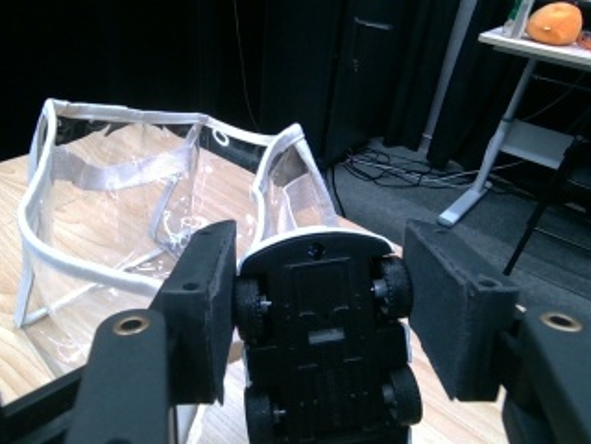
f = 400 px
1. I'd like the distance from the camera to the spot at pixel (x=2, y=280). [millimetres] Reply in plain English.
It's roughly 388 millimeters from the lens.
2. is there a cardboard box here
No.
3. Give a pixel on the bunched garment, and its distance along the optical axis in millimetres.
I can't answer that: there isn't a bunched garment in the photo.
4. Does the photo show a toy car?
Yes.
